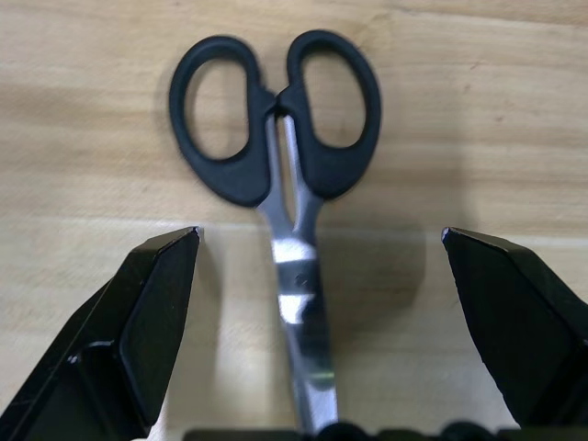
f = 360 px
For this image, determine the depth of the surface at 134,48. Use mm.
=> About 115 millimetres from the camera.
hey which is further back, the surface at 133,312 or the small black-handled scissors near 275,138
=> It's the small black-handled scissors near 275,138.
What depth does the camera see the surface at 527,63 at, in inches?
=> Somewhere near 5.0 inches.
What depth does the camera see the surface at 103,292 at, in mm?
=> Approximately 68 millimetres.
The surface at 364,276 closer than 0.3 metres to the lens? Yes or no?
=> Yes
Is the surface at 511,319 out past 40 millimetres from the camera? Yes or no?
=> Yes
